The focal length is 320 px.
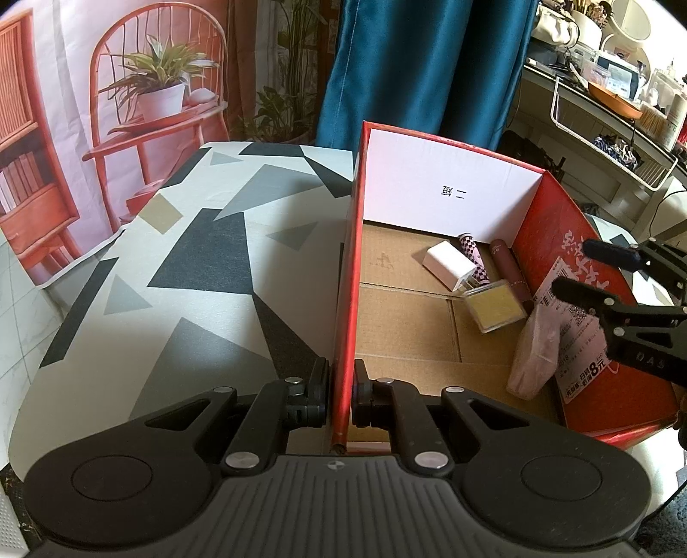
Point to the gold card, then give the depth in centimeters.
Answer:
(497, 305), 26.8 centimeters

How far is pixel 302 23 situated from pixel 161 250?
1061 mm

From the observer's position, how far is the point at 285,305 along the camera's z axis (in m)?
0.276

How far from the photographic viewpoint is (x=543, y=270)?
0.270 m

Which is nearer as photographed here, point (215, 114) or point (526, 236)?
point (526, 236)

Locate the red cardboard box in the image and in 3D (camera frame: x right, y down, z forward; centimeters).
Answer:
(562, 240), at (20.3, -4.8, 24.3)

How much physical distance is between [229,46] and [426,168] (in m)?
0.903

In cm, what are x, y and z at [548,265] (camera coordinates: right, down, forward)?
(19.7, -2.5, 26.2)

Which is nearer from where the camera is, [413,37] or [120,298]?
[120,298]

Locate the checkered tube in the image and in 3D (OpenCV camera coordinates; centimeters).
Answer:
(472,258), at (13.7, -3.5, 31.5)

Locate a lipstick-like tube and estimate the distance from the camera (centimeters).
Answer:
(509, 268), 30.3 centimeters

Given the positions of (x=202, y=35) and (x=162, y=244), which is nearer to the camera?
(x=162, y=244)

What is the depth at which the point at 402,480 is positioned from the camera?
0.176 feet

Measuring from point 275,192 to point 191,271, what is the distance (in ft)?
0.551

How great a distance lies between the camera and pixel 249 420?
7.5cm

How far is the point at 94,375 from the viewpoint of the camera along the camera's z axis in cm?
19.7

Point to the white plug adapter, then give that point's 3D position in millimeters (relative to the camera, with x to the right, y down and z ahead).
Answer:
(446, 265), at (98, -25, 289)

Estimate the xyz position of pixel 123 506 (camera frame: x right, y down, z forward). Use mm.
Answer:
(-41, 40, 39)

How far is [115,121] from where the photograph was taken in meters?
0.588

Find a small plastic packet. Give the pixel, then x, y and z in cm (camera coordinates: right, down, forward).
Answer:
(537, 351), at (14.8, 4.5, 20.8)

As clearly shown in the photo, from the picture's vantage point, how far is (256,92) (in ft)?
3.087

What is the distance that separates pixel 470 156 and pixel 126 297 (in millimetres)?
356

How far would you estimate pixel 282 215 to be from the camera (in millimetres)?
366
